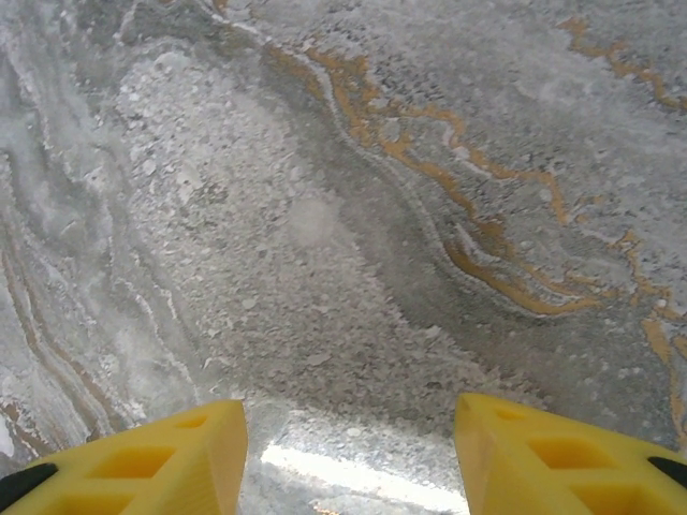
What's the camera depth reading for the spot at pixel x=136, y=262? Roughly 11.6 centimetres.
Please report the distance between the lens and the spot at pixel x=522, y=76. Roughly 9.0 centimetres.
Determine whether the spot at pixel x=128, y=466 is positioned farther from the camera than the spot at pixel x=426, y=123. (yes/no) No.
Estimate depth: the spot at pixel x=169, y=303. Roughly 11.4 centimetres.
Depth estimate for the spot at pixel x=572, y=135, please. Roughly 8.9 centimetres.
